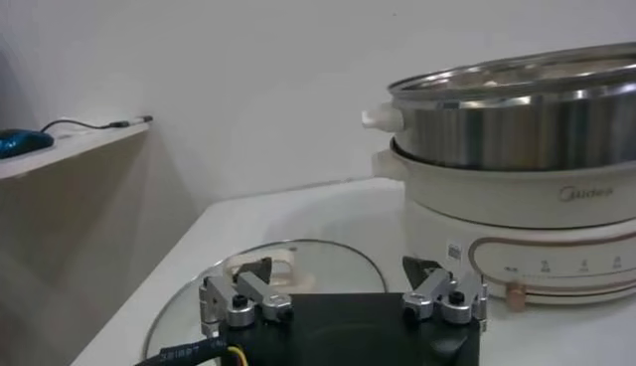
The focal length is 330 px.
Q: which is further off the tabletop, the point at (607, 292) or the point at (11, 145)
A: The point at (11, 145)
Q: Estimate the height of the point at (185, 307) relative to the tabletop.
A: Roughly 0.000 m
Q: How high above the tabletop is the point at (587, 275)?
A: Roughly 0.046 m
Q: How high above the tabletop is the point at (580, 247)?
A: Roughly 0.074 m
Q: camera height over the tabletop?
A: Roughly 0.264 m
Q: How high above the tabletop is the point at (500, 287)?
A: Roughly 0.026 m
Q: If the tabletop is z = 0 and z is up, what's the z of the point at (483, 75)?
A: Roughly 0.201 m
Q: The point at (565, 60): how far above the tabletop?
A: Roughly 0.206 m
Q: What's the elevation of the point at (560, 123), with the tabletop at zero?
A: Roughly 0.187 m
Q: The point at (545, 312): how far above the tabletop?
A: Roughly 0.000 m
